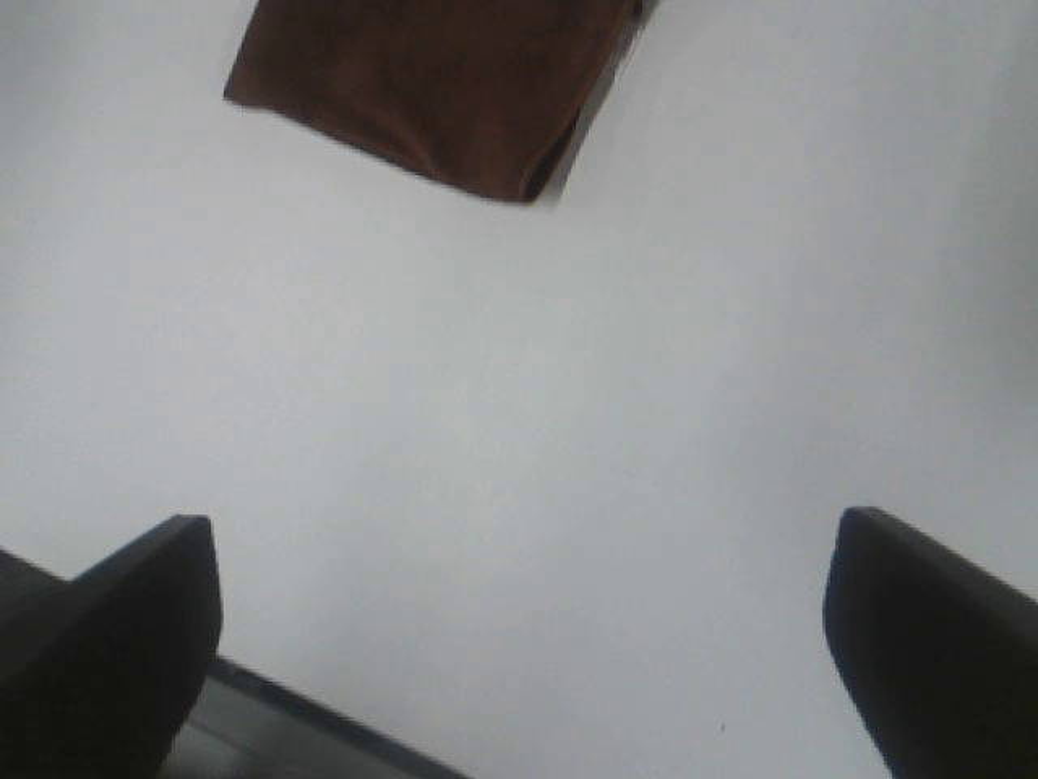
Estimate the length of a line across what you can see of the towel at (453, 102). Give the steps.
Physical size ~ 18.1 cm
Endpoints: (231, 102), (604, 102)
Size in pixels = 604 - 231 = 373 px
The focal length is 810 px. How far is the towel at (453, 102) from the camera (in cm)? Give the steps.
Distance = focal length * physical size / size in pixels = 810 * 18.1 / 373 = 39.3 cm
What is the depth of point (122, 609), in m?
0.09
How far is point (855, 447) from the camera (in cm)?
34.1
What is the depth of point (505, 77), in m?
0.36
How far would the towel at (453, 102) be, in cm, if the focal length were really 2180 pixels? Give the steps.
Distance = focal length * physical size / size in pixels = 2180 * 18.1 / 373 = 105.8 cm
